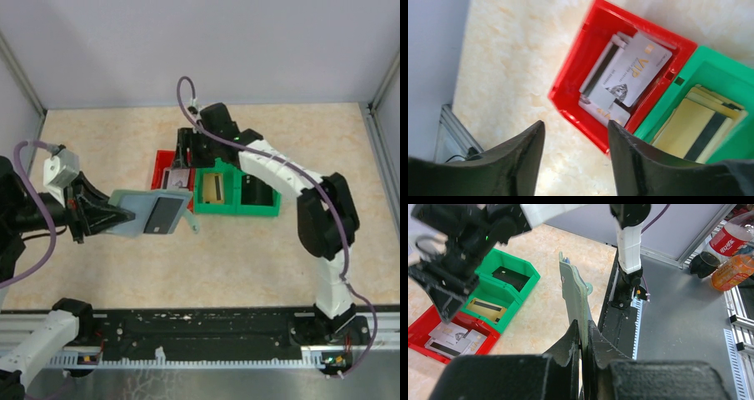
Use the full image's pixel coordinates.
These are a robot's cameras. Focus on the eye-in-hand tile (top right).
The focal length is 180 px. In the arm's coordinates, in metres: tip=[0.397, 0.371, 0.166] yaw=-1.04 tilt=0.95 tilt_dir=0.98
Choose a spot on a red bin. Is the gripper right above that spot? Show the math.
Red bin: at (571, 81)
Spot straight below the gripper: (620, 110)
Error right in the image ≈ -0.062 m
Error up in the image ≈ 0.040 m
Image right, in the arm's axes = (cos(yaw), sin(yaw)) = (cos(-1.04), sin(-1.04)) = (0.506, -0.862)
Image up, in the arm's axes = (-sin(yaw), cos(yaw)) = (0.862, 0.506)
Move = error right × image right + error up × image up = -0.062 × (0.506, -0.862) + 0.040 × (0.862, 0.506) = (0.003, 0.074) m
Goal = tip + move = (0.397, 0.371) + (0.003, 0.074) = (0.400, 0.445) m
Length of the move = √(0.003² + 0.074²) = 0.074 m
Lined up (within 0.02 m)? 0.074 ≥ 0.02, so no
